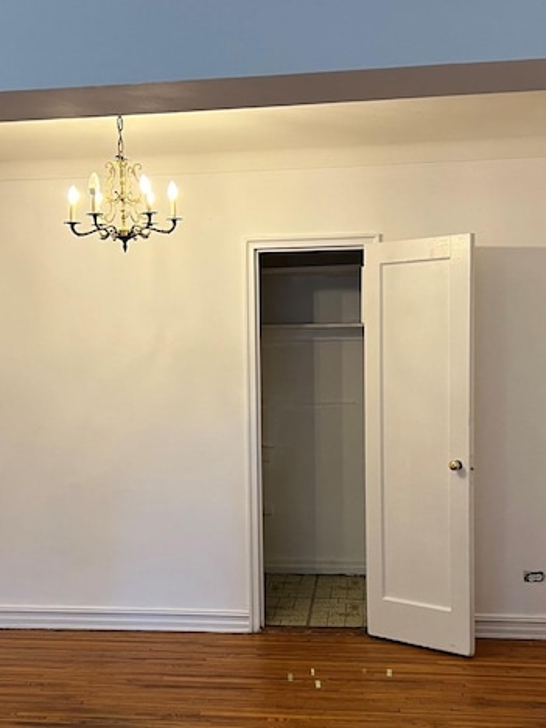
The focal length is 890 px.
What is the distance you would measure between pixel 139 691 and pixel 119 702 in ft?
0.49

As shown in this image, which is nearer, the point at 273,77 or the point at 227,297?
the point at 273,77

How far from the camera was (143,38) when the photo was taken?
7.97ft

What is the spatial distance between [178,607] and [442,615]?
1.51 metres

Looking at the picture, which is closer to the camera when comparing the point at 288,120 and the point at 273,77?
the point at 273,77

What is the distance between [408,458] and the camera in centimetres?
480

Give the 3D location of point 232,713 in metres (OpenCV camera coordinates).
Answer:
(-0.18, 1.57, 3.89)

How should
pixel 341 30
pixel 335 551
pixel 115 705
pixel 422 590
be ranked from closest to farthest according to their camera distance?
pixel 341 30, pixel 115 705, pixel 422 590, pixel 335 551

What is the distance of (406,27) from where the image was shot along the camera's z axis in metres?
2.38

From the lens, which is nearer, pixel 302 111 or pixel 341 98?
pixel 341 98

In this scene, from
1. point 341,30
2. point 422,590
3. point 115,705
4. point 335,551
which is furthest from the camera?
point 335,551

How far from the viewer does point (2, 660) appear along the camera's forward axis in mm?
4610

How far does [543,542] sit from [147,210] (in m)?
2.80

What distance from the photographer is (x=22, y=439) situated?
16.9ft

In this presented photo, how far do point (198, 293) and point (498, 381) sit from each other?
1728mm

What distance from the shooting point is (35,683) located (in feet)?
14.0

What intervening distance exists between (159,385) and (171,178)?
1.17m

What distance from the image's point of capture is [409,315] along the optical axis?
4.77 m

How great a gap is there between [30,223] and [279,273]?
195cm

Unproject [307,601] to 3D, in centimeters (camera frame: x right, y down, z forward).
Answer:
(22, 154, 569)

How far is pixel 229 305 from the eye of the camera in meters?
5.03

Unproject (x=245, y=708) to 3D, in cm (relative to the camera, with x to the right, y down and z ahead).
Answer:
(-13, 157, 394)

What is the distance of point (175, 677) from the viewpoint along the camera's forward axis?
4.33m
